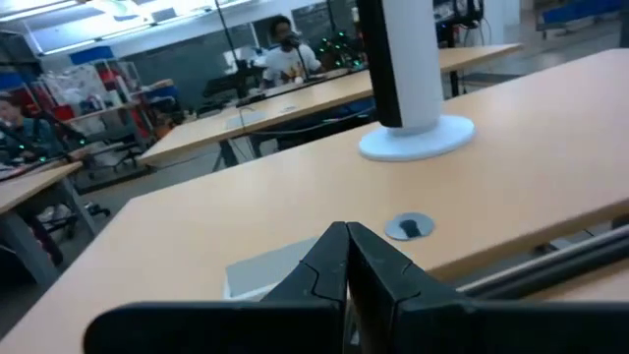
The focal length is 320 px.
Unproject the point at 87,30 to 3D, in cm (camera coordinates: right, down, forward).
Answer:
(-298.4, -193.9, 409.0)

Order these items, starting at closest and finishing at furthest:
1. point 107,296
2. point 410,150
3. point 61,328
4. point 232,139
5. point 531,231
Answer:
point 531,231 → point 61,328 → point 107,296 → point 410,150 → point 232,139

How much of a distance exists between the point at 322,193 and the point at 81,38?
499.1 centimetres

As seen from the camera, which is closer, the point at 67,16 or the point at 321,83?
the point at 321,83

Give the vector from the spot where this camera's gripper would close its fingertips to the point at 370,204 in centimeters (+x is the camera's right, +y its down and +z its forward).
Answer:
(8.5, 2.4, 46.9)

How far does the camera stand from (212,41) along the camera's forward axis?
4241 millimetres

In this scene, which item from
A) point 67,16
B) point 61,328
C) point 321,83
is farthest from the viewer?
point 67,16

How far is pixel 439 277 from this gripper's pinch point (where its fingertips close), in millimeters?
332

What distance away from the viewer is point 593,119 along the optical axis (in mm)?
651

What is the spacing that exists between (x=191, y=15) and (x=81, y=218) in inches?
115.33

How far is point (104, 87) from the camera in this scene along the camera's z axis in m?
4.250

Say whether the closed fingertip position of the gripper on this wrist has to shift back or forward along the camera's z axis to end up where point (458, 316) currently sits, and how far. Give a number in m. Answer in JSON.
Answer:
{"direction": "back", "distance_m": 0.070}

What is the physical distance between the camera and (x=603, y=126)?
2.009 feet

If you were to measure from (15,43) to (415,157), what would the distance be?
526.0 centimetres

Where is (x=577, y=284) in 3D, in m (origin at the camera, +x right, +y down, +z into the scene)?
(0.265, 0.106, 0.320)

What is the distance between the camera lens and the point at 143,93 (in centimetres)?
433.0

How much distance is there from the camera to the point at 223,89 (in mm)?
2395

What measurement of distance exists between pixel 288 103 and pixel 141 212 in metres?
0.958

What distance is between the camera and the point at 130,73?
430.6cm

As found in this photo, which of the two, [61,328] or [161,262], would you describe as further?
[161,262]

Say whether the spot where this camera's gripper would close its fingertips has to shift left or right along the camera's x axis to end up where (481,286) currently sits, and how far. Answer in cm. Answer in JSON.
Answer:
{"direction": "right", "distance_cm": 16.3}

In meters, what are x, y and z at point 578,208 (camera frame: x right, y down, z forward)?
(0.348, 0.038, 0.420)

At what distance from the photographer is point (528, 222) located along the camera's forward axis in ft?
1.381

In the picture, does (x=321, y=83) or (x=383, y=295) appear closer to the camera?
(x=383, y=295)

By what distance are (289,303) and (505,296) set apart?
0.364 metres

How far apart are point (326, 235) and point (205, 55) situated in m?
4.771

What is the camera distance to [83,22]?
4.062m
